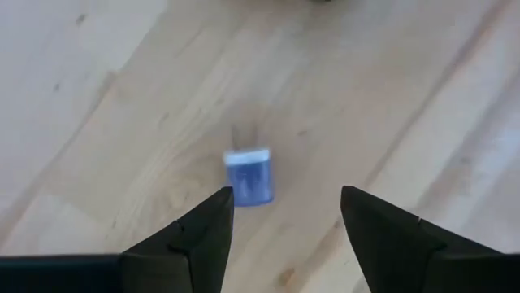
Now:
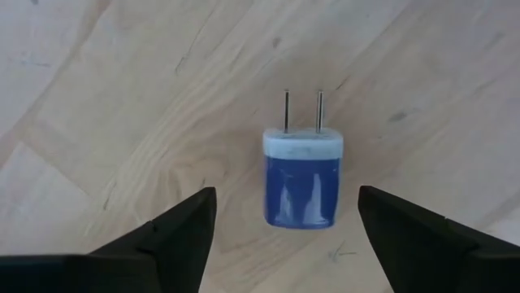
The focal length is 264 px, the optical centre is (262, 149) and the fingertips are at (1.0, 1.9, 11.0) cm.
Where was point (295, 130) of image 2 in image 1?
[241, 148]
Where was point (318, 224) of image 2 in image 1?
[265, 200]
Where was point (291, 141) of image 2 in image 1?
[240, 154]
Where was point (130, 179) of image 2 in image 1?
[132, 202]
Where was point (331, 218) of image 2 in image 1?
[271, 196]
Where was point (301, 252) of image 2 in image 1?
[262, 228]
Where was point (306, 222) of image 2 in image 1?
[258, 200]
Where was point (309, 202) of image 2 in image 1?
[257, 187]
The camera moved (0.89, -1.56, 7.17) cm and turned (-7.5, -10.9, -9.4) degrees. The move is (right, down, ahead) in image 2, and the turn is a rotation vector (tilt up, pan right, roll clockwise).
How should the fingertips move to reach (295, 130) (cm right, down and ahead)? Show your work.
Same point in image 1: (241, 148)
Lens distortion: small
Without the rotation = (241, 148) rotated by (7.5, 10.9, 9.4) degrees = (295, 114)
Shift in y = 114 - 130 = -16 px
Pixels from centre = 114 - 149 = -35 px
Depth = (focal length × move down - pixels from centre × move ahead) / shift = (264 × (-1.56) - (-35) × 7.17) / (-16) = (-411.84 - (-250.95)) / (-16) = -160.89 / (-16) = 10.1 cm
Right of the camera = (x - centre x) × depth / focal length = (295 - 262) × 10.1 / 264 = 1.3 cm
Down from the camera = (y - centre y) × depth / focal length = (130 - 149) × 10.1 / 264 = -0.7 cm
Offset = (right, down, depth) - fingertips = (1.3, -0.7, 10.1) - (1.0, 1.9, 11.0) = (0.3, -2.6, -0.9) cm
If I closed now, would that point be between the fingertips? no
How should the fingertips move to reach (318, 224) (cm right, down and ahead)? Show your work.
Same point in image 1: (265, 200)
Lens distortion: small
Without the rotation = (265, 200) rotated by (7.5, 10.9, 9.4) degrees = (310, 169)
Shift in y = 169 - 224 = -55 px
Pixels from centre = 169 - 149 = 20 px
Depth = (focal length × move down - pixels from centre × move ahead) / shift = (264 × (-1.56) - 20 × 7.17) / (-55) = (-411.84 - 143.4) / (-55) = -555.24 / (-55) = 10.1 cm
Right of the camera = (x - centre x) × depth / focal length = (318 - 262) × 10.1 / 264 = 2.1 cm
Down from the camera = (y - centre y) × depth / focal length = (224 - 149) × 10.1 / 264 = 2.9 cm
Offset = (right, down, depth) - fingertips = (2.1, 2.9, 10.1) - (1.0, 1.9, 11.0) = (1.1, 1.0, -0.9) cm
If I closed now, would that point be between the fingertips? yes
